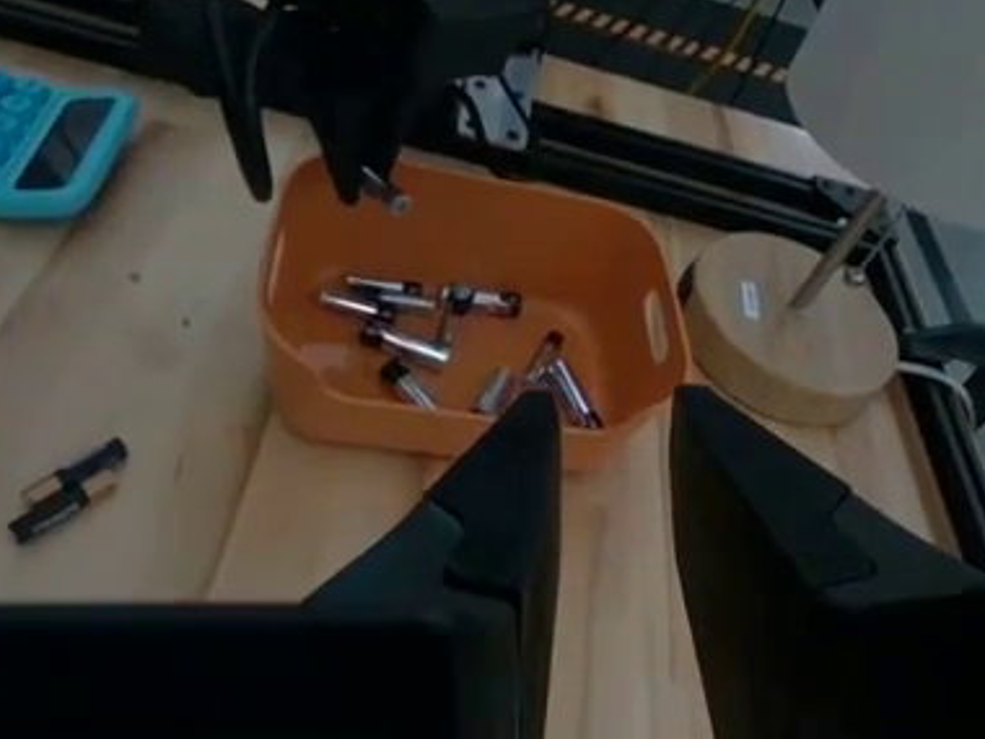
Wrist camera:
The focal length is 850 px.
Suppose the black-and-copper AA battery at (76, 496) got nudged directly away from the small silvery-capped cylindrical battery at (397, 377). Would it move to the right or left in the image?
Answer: left
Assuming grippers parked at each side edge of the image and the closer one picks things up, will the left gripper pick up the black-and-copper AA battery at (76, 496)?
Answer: yes
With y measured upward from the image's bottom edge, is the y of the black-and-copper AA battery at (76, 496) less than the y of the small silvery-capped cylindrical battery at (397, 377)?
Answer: yes
